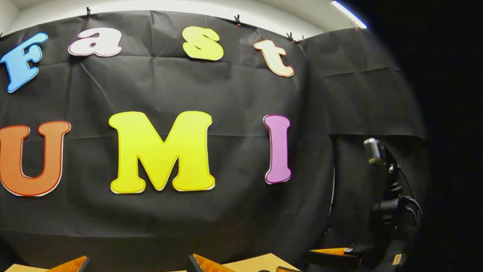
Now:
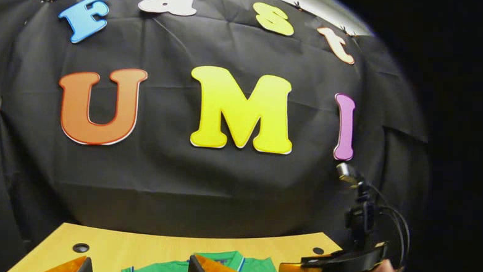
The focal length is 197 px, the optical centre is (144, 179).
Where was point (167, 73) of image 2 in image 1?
[88, 122]
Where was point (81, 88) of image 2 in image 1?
[14, 142]
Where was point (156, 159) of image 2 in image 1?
[81, 206]
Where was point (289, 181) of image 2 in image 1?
[217, 214]
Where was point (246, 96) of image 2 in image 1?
[163, 138]
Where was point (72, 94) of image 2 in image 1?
[7, 148]
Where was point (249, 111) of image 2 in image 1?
[166, 153]
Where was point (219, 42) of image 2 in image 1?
[139, 82]
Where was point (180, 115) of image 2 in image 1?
[101, 165]
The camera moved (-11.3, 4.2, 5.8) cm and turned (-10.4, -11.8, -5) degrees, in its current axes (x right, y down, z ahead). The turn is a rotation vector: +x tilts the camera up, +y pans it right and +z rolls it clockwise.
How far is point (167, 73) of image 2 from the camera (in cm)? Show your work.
Match in image 1: (88, 122)
Lens distortion: too large to triangulate
Estimated depth ≈ 53.5 cm
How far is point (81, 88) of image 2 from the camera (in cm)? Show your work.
Match in image 1: (14, 142)
Lens distortion: too large to triangulate
Estimated depth ≈ 58.0 cm
